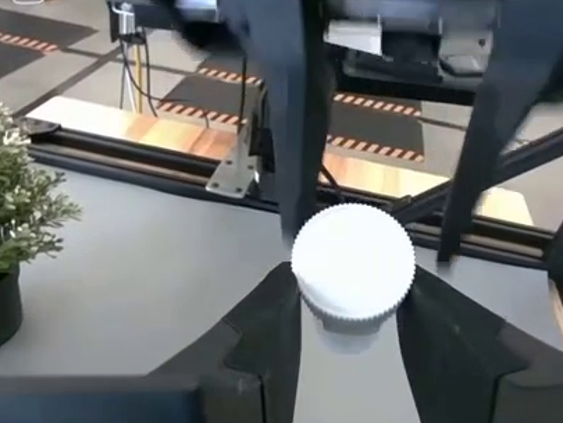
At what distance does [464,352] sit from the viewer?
66 millimetres

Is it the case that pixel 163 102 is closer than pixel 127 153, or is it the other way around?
pixel 127 153

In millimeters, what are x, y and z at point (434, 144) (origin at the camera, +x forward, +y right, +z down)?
(2448, 850, -374)

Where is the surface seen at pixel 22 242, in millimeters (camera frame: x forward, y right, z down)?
(312, -174, 21)

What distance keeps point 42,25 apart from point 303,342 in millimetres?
3487

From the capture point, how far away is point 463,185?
0.122 meters

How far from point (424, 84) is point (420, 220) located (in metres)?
0.361

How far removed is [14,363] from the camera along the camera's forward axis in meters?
0.389

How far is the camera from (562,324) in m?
0.475

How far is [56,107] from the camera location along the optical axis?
709mm

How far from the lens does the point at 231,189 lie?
0.577 m

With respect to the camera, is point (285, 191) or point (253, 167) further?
point (253, 167)

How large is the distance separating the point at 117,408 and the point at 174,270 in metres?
0.461

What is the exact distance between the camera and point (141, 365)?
0.399 meters

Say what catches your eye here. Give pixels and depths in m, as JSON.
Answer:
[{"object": "white cap", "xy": [349, 315], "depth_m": 0.089}]

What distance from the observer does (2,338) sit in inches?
15.55

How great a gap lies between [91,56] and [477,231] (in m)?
2.885

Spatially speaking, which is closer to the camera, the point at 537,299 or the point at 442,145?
the point at 537,299
